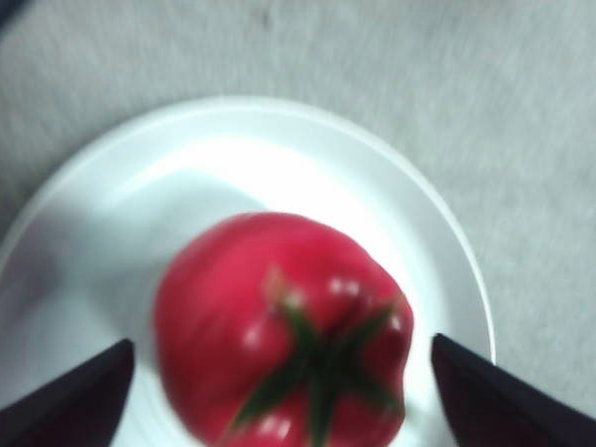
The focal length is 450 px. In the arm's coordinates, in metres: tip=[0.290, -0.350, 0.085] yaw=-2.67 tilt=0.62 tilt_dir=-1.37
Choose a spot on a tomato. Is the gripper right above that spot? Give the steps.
Tomato: pixel (283, 343)
Where the gripper would land: (288, 348)
Gap right in the image ≈ -0.004 m
Gap up in the image ≈ 0.001 m
Image right, in the arm's axes = (cos(yaw), sin(yaw)) = (cos(-2.67), sin(-2.67)) = (-0.891, -0.454)
Image up, in the arm's axes = (-sin(yaw), cos(yaw)) = (0.454, -0.891)
Move = gap right * image right + gap up * image up = -0.004 * (-0.891, -0.454) + 0.001 * (0.454, -0.891) = (0.004, 0.001) m
Goal = tip + move = (0.290, -0.350) + (0.004, 0.001) = (0.294, -0.349) m
Length of the move = sqrt(0.004^2 + 0.001^2) = 0.004 m
Lined up (within 0.02 m)? 0.004 < 0.02, so yes
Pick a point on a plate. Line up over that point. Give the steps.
Plate: pixel (89, 250)
Where the gripper would land: (288, 348)
Gap right in the image ≈ -0.064 m
Gap up in the image ≈ 0.035 m
Image right, in the arm's axes = (cos(yaw), sin(yaw)) = (cos(-2.67), sin(-2.67)) = (-0.891, -0.454)
Image up, in the arm's axes = (-sin(yaw), cos(yaw)) = (0.454, -0.891)
Move = gap right * image right + gap up * image up = -0.064 * (-0.891, -0.454) + 0.035 * (0.454, -0.891) = (0.073, -0.002) m
Goal = tip + move = (0.290, -0.350) + (0.073, -0.002) = (0.363, -0.352) m
Length of the move = sqrt(0.073^2 + (-0.002)^2) = 0.073 m
Lined up before moving (within 0.02 m)? 0.073 >= 0.02, so no
